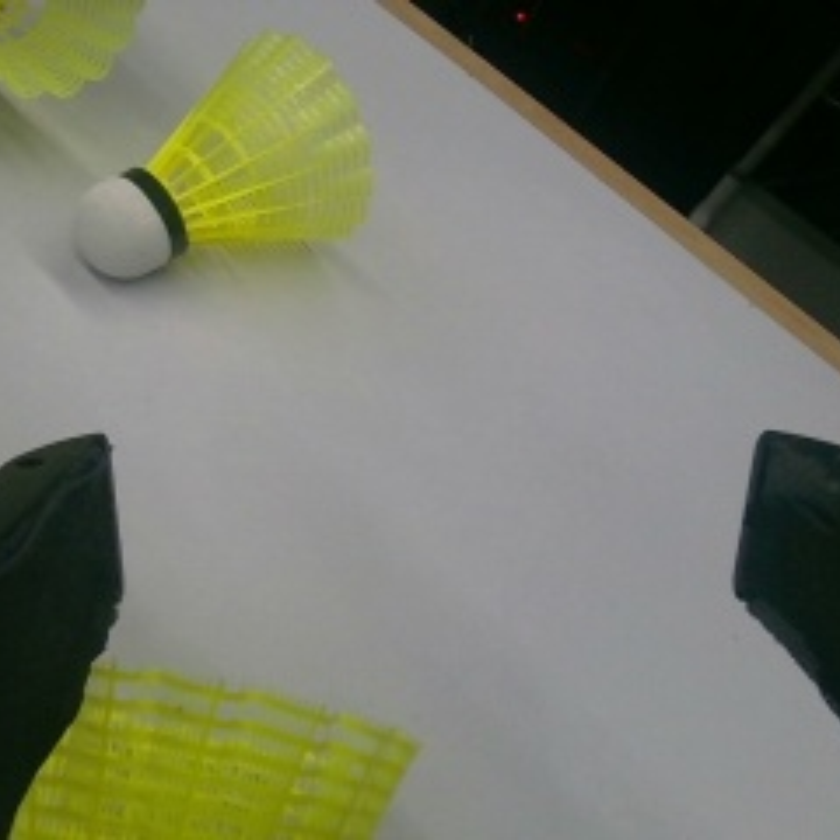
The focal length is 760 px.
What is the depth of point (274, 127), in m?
0.21
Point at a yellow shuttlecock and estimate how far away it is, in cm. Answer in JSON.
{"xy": [257, 176], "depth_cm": 21.4}
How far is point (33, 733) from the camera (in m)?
0.07
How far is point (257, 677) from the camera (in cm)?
15.7
